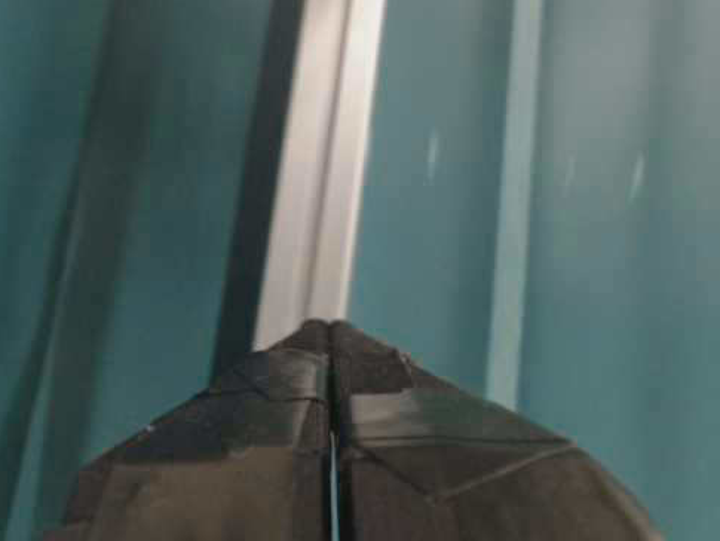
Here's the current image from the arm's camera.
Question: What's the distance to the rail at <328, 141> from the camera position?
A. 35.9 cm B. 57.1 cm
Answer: A. 35.9 cm

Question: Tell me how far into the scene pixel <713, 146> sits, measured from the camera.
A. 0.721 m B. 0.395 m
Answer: B. 0.395 m

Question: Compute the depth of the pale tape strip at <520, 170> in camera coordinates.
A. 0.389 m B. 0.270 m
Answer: A. 0.389 m

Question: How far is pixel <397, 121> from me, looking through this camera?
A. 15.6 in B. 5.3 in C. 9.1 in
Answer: A. 15.6 in

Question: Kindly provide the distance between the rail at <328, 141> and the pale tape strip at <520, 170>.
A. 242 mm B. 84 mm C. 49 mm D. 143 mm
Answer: B. 84 mm

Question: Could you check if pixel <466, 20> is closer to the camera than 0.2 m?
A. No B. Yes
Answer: A. No

